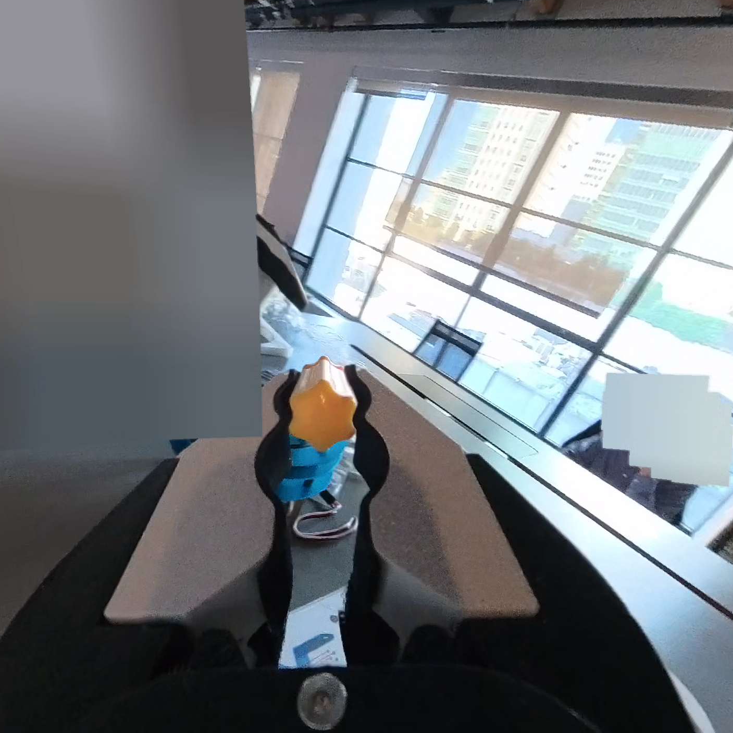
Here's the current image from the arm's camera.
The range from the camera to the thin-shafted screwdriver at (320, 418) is 0.10 m.
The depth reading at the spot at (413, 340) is 4.64 m.
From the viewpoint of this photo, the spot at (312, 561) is 0.27 m away.
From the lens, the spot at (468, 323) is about 4.24 m away.
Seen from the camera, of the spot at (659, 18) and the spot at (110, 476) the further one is the spot at (659, 18).
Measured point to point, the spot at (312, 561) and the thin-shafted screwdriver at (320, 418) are 0.21 m apart.
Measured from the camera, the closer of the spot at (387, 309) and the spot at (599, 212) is the spot at (599, 212).
